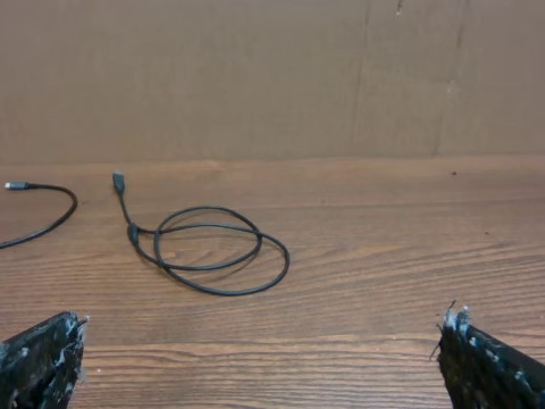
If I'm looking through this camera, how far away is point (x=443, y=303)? 33.4 centimeters
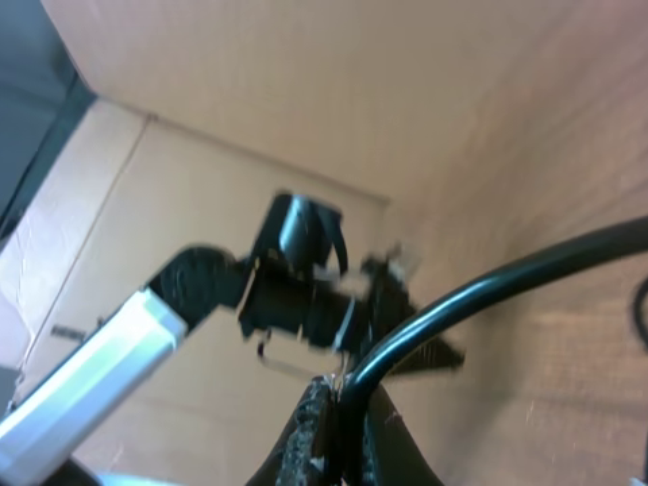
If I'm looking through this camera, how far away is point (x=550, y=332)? 37.0 centimeters
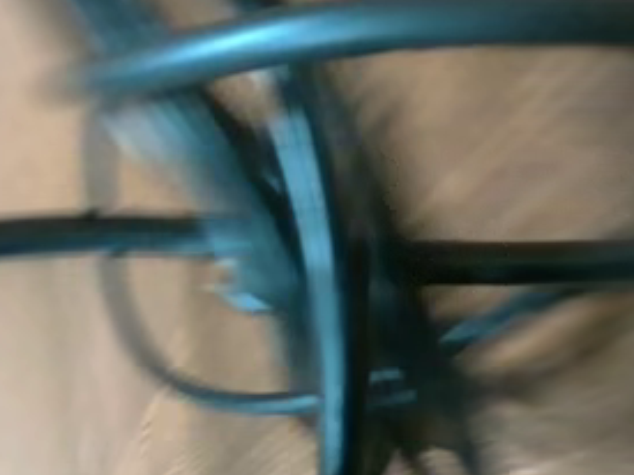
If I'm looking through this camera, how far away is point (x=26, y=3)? 65.8 centimeters
